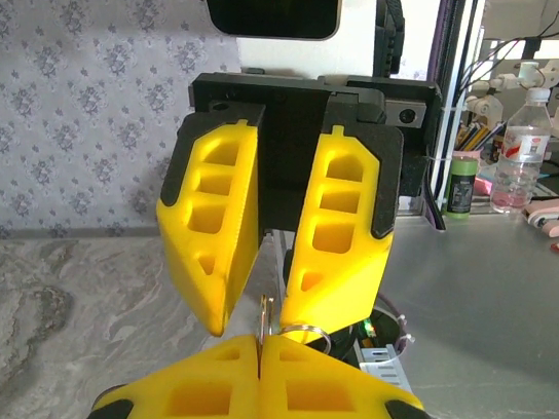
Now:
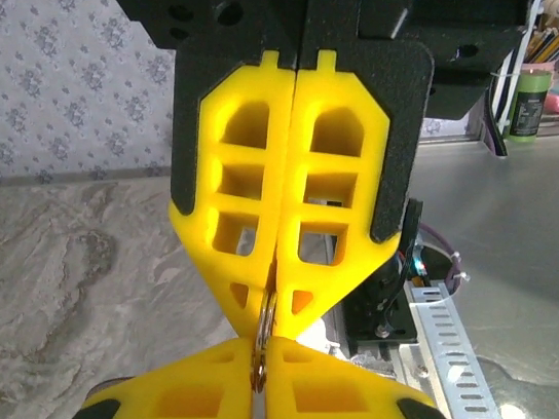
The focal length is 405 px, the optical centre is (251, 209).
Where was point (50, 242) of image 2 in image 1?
[2, 297]
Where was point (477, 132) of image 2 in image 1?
[419, 208]
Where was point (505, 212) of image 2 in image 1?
[444, 279]
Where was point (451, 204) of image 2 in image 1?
[397, 271]
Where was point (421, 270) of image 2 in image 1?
[371, 332]
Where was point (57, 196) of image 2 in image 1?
[13, 251]
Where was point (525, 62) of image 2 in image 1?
[456, 149]
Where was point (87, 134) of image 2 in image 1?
[52, 191]
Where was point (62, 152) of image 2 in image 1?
[23, 208]
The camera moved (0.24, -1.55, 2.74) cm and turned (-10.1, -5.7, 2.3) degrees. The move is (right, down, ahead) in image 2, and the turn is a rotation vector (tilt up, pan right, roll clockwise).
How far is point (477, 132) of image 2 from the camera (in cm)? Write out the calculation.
Same point in image 1: (419, 208)
Lens distortion: small
Without the rotation = (419, 208) rotated by (10.1, 5.7, -2.3) degrees = (470, 126)
Shift in x = 470 - 477 = -7 px, too small to triangulate
Estimated depth ≈ 68.6 cm
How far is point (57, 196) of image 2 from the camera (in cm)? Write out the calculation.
Same point in image 1: (13, 251)
Lens distortion: small
Without the rotation = (13, 251) rotated by (10.1, 5.7, -2.3) degrees = (66, 187)
Shift in x = 66 - 57 = 9 px, too small to triangulate
Estimated depth ≈ 69.7 cm
